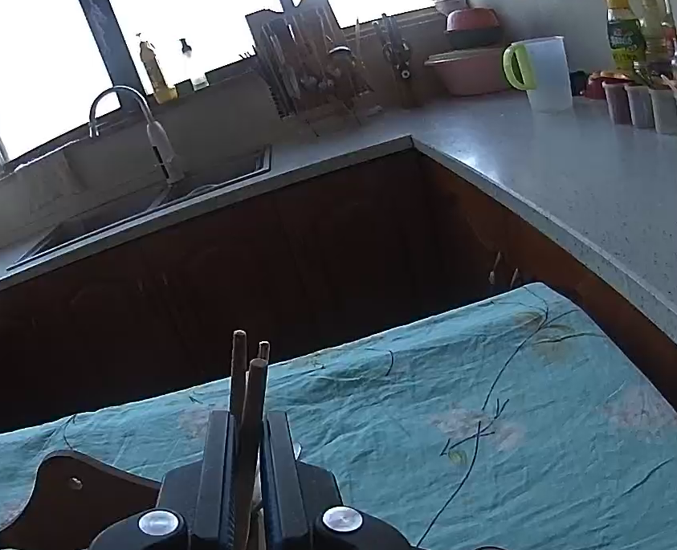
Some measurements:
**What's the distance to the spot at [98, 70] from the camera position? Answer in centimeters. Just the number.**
159.4

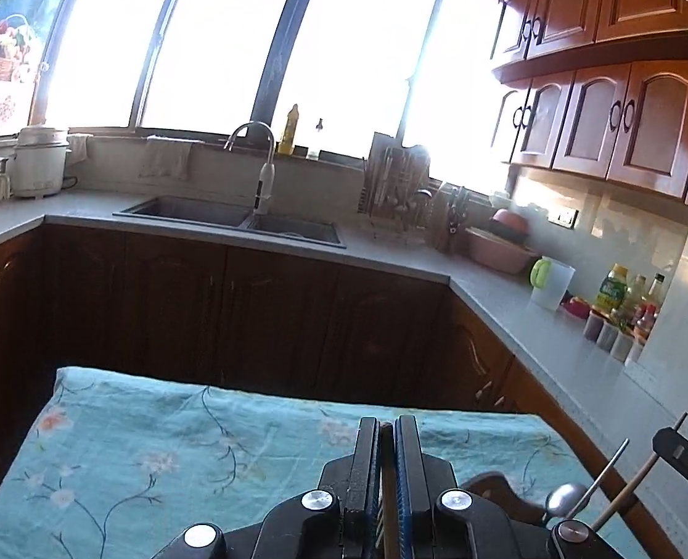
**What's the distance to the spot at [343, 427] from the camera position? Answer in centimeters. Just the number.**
46.8

